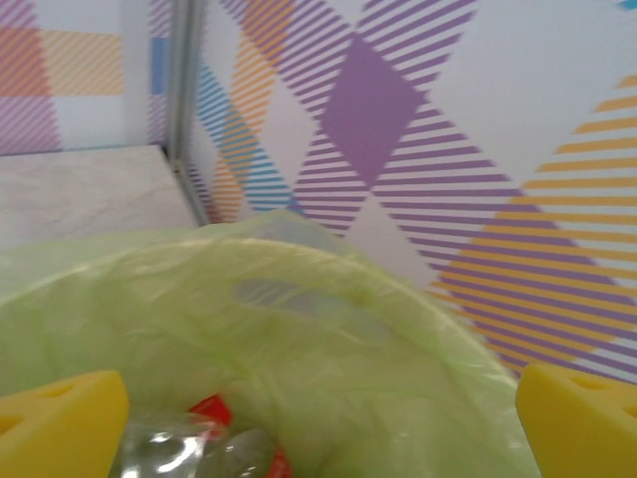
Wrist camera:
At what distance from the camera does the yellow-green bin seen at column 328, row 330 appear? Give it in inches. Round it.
~9 in

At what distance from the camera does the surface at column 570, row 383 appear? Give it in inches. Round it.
~3 in

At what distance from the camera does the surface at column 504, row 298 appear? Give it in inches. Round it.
~10 in

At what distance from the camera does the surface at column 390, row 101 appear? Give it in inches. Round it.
~11 in

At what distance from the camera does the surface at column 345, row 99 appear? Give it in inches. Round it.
~13 in

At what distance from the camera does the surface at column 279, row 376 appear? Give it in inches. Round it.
~10 in

